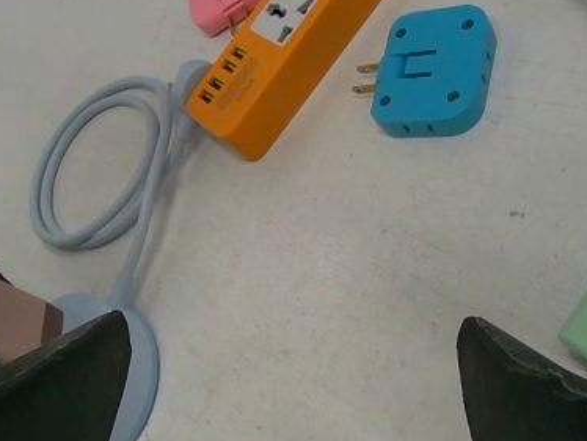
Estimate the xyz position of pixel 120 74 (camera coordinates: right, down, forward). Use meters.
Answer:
(-0.131, -0.110, 0.480)

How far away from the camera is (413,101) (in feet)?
0.998

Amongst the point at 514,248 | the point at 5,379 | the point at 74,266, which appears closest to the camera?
the point at 5,379

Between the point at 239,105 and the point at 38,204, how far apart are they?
0.209 metres

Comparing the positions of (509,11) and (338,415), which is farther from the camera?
(509,11)

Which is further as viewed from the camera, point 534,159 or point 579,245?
point 534,159

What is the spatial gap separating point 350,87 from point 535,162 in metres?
0.118

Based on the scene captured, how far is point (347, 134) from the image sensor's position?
0.339m

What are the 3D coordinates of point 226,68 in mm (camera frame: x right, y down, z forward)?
(-39, -89, 368)

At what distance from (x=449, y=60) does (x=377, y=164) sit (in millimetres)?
61

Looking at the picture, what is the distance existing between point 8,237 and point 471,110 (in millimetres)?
365

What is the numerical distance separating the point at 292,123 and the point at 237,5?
0.102 metres

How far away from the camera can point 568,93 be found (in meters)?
0.279

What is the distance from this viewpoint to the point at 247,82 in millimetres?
350

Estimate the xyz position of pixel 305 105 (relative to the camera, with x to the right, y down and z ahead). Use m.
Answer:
(0.007, -0.066, 0.363)

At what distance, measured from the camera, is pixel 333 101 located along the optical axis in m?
0.353

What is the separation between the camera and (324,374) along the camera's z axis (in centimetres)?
29.1

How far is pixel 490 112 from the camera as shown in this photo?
0.297 m

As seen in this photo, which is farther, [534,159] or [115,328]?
[534,159]

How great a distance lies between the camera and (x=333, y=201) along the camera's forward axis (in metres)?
0.327

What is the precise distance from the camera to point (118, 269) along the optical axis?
15.67 inches

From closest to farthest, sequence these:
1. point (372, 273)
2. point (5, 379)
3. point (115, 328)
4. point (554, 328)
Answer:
point (5, 379) → point (115, 328) → point (554, 328) → point (372, 273)

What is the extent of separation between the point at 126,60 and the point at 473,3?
27.1 centimetres
